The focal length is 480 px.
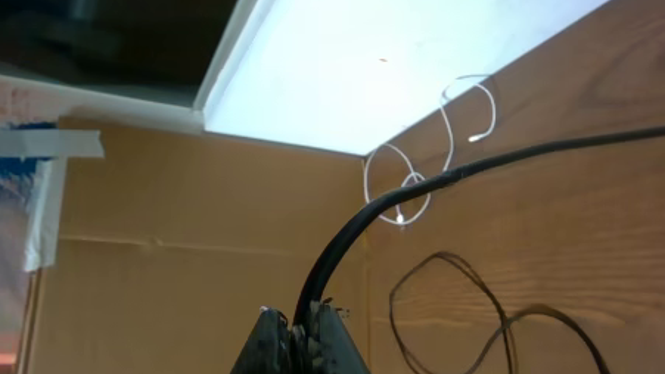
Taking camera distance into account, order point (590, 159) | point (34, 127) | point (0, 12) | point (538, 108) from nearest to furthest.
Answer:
point (590, 159)
point (538, 108)
point (0, 12)
point (34, 127)

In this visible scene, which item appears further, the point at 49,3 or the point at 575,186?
the point at 49,3

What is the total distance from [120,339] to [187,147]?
1.166 ft

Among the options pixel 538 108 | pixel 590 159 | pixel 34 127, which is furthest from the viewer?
pixel 34 127

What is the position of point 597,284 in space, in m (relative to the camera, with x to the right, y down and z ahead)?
(0.283, 0.105, 0.539)

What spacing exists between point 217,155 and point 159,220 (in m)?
0.17

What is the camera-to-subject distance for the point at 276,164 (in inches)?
37.55

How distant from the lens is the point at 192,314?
804mm

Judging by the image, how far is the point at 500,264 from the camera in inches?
26.19

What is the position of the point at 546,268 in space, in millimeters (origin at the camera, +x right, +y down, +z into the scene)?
(254, 98, 597)

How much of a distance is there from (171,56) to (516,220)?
23.92 inches

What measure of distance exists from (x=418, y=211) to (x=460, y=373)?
26.6 centimetres

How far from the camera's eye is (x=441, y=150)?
805 mm

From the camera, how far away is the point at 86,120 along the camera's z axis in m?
0.82

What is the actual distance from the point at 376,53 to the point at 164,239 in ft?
1.56

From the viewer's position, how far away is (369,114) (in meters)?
0.85

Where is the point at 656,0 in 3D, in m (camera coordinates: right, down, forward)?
(0.331, -0.192, 0.515)

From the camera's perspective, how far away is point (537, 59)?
0.65 metres

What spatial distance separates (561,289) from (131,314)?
62.8 cm

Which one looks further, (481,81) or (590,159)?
(481,81)

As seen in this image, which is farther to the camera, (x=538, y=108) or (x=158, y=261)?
(x=158, y=261)

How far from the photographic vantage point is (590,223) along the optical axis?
553mm

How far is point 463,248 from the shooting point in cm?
73.1
